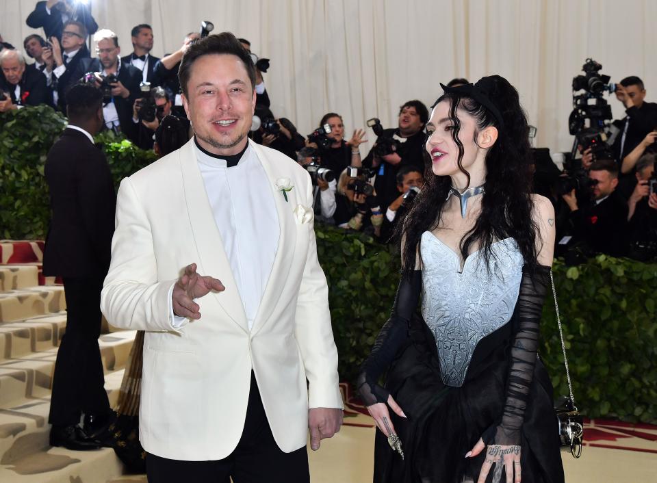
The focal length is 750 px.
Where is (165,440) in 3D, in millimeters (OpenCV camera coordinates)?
(-423, 519, 1940)

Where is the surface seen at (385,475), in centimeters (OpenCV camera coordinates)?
(16, 68, 215)

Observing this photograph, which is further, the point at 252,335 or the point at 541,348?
the point at 541,348

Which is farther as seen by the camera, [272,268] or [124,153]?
[124,153]

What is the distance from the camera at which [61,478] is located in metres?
3.65

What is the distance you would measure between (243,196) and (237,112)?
229mm

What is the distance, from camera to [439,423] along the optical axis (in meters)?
2.06

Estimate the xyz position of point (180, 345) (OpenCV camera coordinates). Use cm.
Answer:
(-39, 27, 195)

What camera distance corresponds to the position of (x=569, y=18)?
847 cm

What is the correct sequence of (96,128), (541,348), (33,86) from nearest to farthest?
(96,128) < (541,348) < (33,86)

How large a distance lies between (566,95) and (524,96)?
48 centimetres

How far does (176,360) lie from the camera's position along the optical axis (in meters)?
1.95

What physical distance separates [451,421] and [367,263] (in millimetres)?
3268

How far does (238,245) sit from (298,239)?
0.57 ft

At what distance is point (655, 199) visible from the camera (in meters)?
4.96

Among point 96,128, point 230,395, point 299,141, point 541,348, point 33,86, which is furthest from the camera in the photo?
point 33,86

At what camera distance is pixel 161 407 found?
1951mm

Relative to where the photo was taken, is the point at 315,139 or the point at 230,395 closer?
the point at 230,395

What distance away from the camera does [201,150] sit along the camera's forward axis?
2.11 meters

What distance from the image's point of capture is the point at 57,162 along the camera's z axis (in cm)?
384

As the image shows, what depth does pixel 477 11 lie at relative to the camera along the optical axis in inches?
350

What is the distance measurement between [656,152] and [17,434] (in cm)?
459

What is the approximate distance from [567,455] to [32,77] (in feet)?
22.2
